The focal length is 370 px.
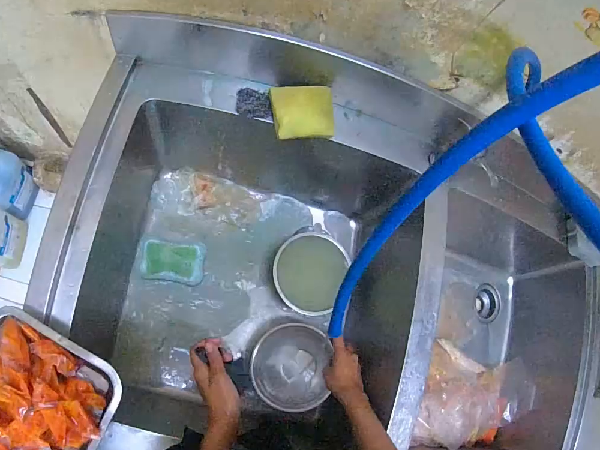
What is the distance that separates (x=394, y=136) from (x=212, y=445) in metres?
0.58

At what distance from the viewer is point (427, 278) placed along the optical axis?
23.17 inches

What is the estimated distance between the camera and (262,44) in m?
0.60

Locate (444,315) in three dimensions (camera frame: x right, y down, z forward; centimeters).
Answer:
(39.9, 22.3, 92.2)

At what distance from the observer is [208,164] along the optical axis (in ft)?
2.60

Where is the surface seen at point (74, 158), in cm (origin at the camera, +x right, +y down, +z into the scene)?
(-32.8, -11.4, 47.4)

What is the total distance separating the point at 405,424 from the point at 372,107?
53.8 cm

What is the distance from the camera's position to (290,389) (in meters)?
0.73

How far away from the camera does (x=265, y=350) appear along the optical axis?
0.77m

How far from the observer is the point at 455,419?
0.76 m

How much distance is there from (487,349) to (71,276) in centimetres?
105.3

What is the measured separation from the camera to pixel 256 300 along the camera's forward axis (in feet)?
2.65

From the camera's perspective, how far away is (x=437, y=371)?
0.78 m

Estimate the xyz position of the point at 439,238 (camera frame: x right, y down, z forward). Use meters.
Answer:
(0.245, 0.015, 0.613)

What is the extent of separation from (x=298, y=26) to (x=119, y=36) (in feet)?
1.07

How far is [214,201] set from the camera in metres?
0.82

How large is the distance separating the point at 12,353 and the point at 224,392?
283 mm
